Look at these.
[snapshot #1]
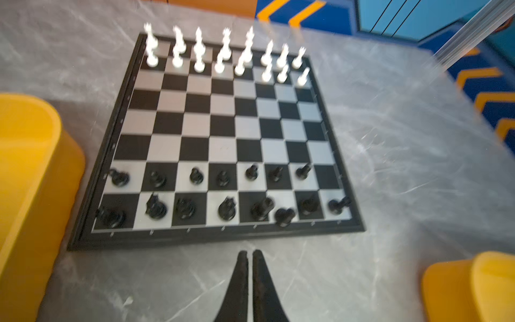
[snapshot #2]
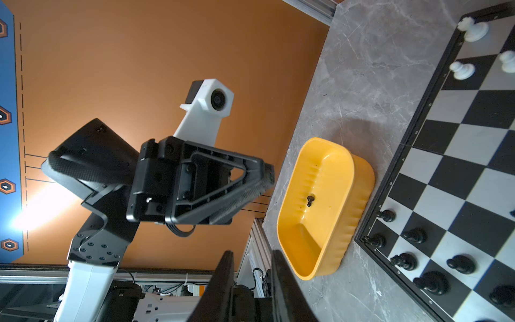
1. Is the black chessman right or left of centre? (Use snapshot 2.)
right
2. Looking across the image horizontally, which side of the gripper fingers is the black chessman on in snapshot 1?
left
